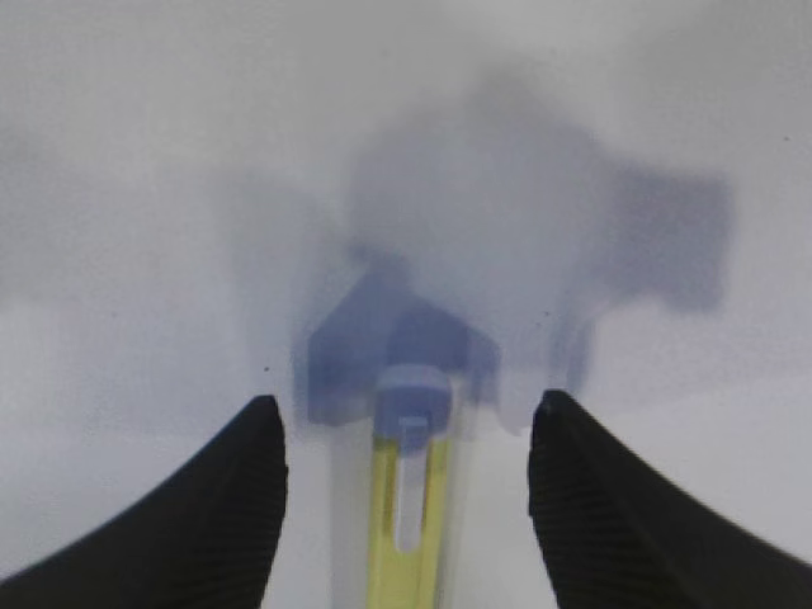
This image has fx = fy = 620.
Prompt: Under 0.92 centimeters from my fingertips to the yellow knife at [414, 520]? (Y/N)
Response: N

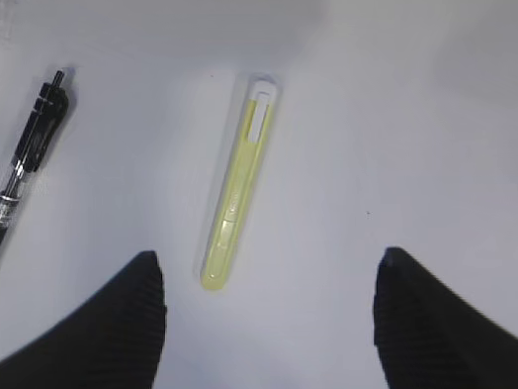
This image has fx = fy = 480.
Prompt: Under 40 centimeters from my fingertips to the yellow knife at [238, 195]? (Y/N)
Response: Y

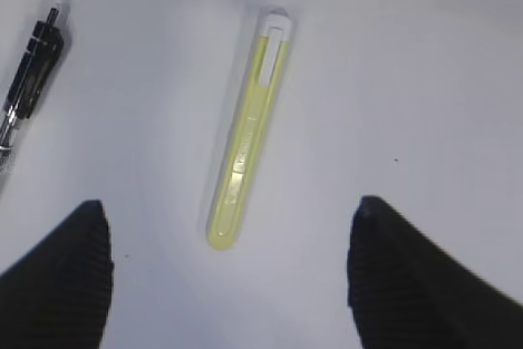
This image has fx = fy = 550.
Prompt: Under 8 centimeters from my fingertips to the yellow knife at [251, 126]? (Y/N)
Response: N

